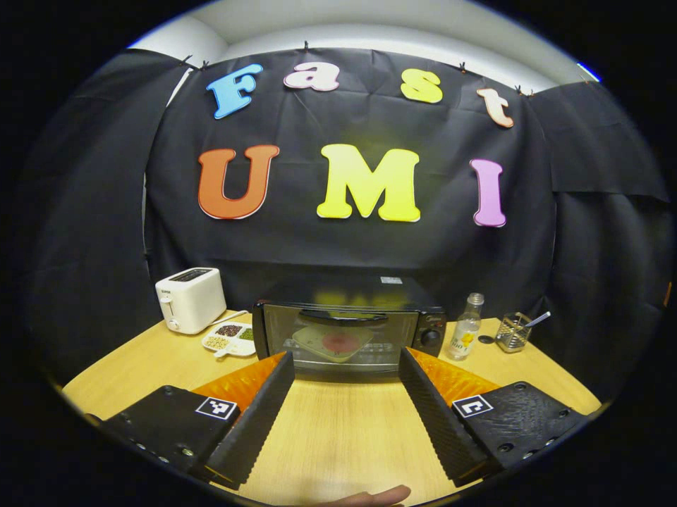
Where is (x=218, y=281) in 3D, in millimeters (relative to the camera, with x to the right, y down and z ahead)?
(-373, 96, 628)

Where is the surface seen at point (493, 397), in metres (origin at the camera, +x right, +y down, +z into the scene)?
(0.063, 0.068, 0.057)

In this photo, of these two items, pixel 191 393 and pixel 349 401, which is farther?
pixel 349 401

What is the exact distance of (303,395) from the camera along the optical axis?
334 millimetres

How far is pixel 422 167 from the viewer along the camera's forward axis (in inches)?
26.98

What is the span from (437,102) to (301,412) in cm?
116.2

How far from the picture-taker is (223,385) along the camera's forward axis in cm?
8.6

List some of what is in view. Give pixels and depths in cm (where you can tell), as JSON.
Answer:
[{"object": "round light-wood desk", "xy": [336, 436]}, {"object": "white toaster", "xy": [190, 299], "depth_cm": 46.4}, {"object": "clear glass bottle", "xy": [466, 336]}, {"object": "black electric oven", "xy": [350, 334], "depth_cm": 35.3}]

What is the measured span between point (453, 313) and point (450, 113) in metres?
0.902

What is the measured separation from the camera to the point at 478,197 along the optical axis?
668 millimetres

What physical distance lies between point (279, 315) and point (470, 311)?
15.19 inches

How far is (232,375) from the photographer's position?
9.8cm

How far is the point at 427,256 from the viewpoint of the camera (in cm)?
71.1

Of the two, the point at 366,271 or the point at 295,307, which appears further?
the point at 366,271

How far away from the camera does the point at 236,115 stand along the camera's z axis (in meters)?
0.647

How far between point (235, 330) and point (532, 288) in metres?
1.155

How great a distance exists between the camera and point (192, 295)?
1.554 ft

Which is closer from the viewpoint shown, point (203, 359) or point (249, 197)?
point (203, 359)
